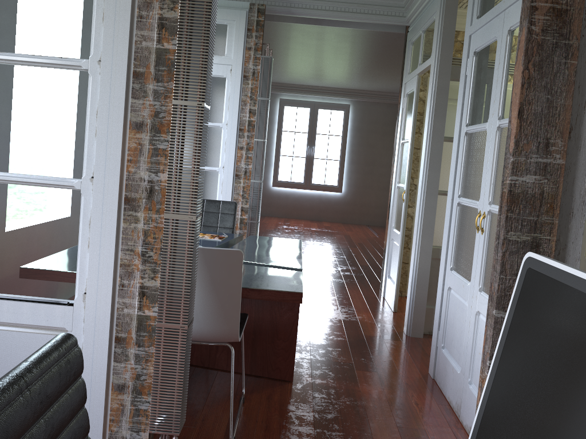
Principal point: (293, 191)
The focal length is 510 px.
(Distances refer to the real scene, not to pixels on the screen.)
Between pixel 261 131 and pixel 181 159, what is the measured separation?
313 centimetres

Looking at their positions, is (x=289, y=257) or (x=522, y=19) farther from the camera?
(x=289, y=257)

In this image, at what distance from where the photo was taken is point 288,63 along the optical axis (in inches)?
348

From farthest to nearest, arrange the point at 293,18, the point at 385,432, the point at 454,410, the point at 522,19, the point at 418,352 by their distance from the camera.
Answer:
1. the point at 293,18
2. the point at 418,352
3. the point at 454,410
4. the point at 385,432
5. the point at 522,19

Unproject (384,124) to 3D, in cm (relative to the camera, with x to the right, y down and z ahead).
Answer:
(206, -149, 1139)

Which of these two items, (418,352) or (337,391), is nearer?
(337,391)

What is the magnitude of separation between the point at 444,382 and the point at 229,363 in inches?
51.3

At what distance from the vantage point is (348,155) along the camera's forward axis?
37.5 feet

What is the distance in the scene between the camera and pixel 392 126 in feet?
37.4

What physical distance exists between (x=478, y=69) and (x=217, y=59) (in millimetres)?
2668

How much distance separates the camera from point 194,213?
5.87 feet

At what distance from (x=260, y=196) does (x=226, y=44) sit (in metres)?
1.51

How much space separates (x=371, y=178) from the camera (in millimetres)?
11470

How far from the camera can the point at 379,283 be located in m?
5.83

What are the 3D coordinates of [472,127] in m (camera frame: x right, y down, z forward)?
(1.04, -0.37, 2.95)

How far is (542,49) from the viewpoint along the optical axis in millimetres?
1668

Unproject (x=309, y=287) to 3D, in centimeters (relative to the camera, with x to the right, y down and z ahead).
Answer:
(17, 102, 533)

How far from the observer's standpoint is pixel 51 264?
1.87 metres

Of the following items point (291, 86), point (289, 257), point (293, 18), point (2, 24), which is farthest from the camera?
point (291, 86)

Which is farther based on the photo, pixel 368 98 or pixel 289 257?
pixel 368 98

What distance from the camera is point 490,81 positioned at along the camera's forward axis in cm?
276

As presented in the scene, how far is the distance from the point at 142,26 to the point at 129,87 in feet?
0.71

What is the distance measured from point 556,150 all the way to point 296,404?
6.20 feet
